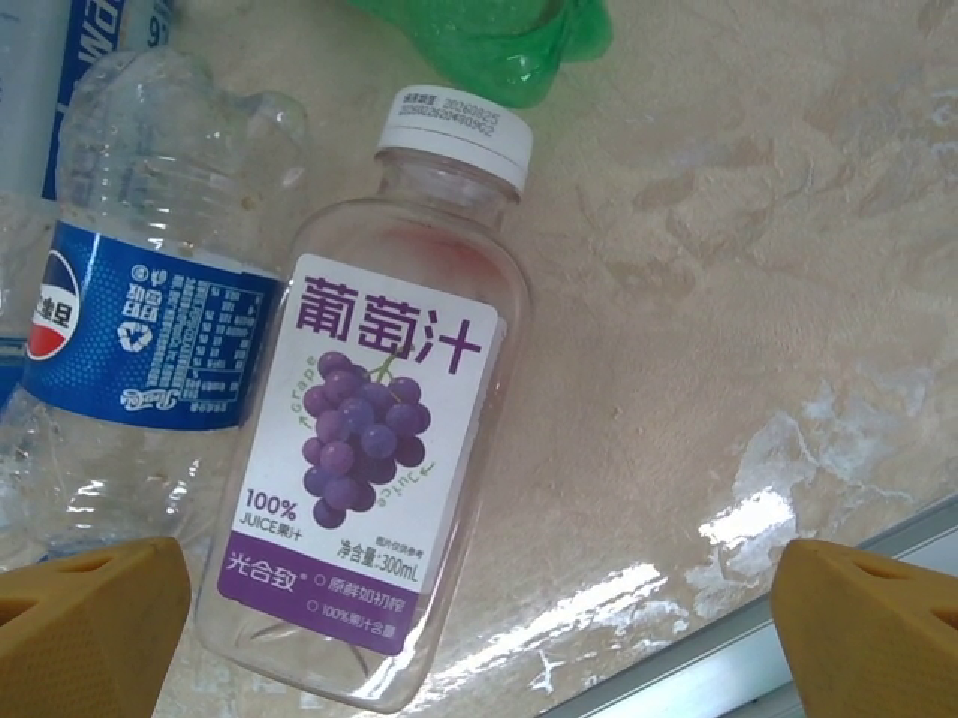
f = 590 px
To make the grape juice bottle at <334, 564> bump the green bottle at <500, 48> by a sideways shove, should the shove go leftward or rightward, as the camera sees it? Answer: rightward
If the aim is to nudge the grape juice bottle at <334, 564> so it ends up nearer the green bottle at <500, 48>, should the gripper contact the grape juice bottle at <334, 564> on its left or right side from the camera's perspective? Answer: left
